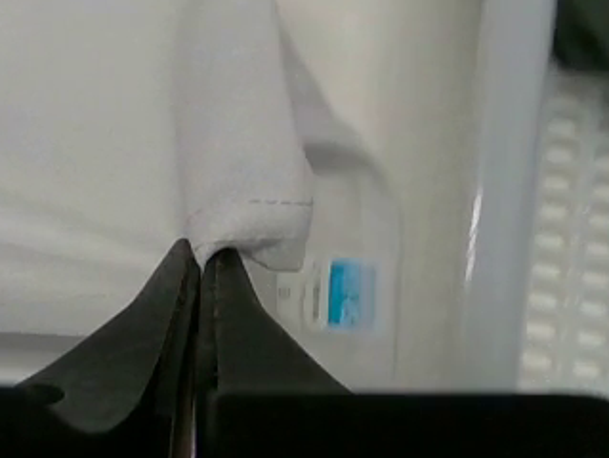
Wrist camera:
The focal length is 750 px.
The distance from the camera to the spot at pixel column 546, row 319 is 0.244 m.
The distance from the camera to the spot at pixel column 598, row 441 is 0.035 m.
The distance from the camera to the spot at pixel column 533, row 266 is 0.245 m.
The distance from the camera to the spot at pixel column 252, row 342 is 0.094 m.
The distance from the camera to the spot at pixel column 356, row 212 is 0.247 m.
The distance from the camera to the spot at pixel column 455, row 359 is 0.143 m.
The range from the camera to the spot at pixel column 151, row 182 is 0.198 m.
